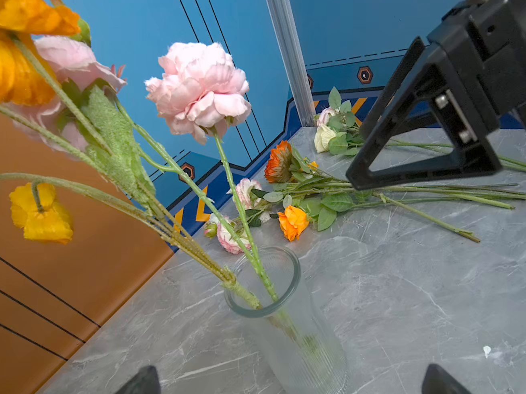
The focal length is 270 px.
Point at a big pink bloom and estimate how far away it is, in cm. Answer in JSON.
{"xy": [199, 89], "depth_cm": 19.5}
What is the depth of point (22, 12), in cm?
13.5
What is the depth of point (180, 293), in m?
0.53
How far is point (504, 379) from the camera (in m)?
0.29
